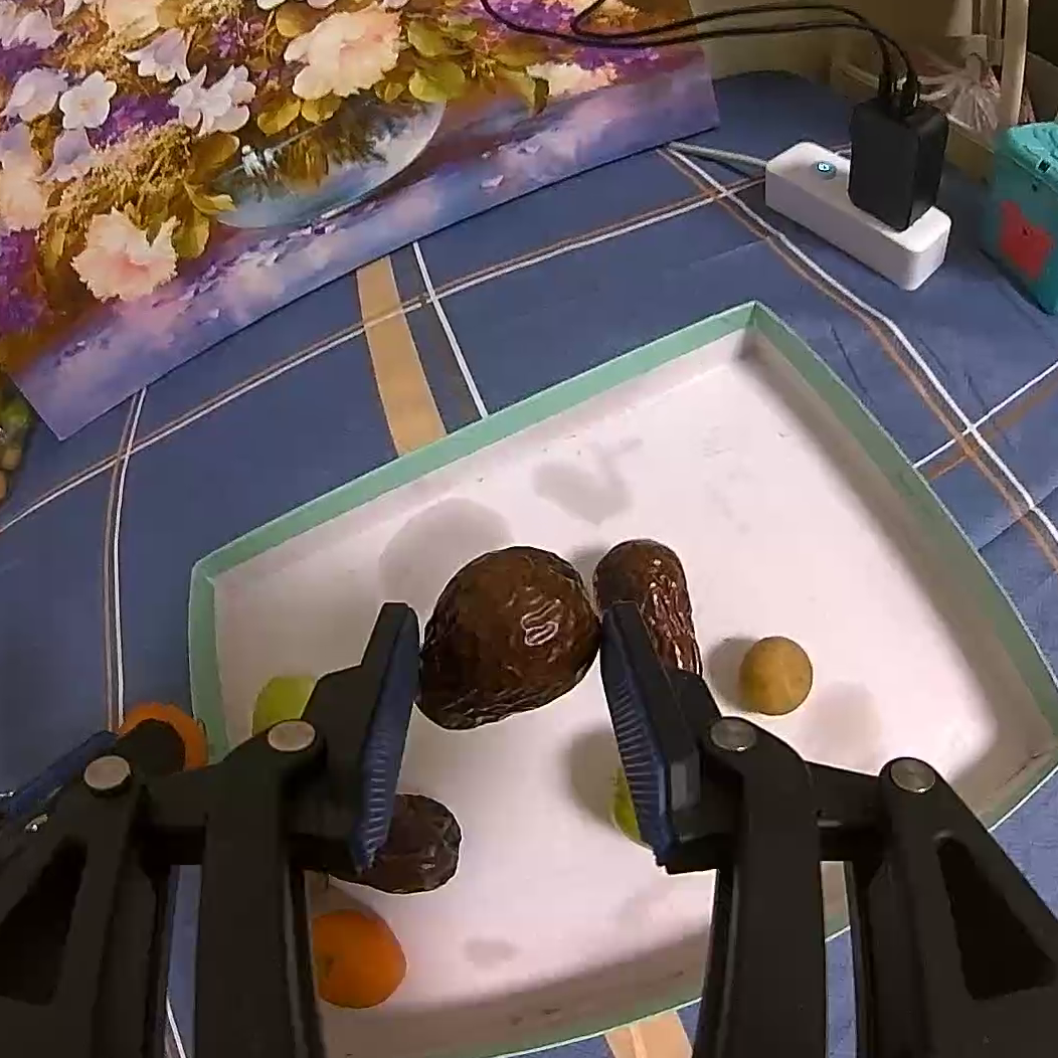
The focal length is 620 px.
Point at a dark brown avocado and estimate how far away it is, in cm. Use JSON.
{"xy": [514, 631], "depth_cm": 10.9}
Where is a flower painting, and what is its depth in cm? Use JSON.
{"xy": [217, 67], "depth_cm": 29.7}
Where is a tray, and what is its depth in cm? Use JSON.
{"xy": [715, 439], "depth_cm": 25.3}
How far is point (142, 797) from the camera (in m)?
0.063
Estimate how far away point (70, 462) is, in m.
0.391
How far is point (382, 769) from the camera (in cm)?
8.0
